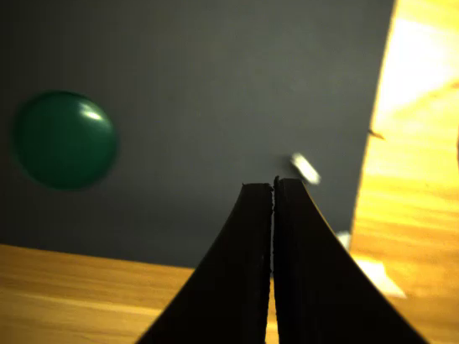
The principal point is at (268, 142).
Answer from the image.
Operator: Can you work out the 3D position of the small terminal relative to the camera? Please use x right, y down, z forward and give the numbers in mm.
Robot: (27, 19, 361)
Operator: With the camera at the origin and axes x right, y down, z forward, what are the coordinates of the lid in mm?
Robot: (-136, -2, 344)
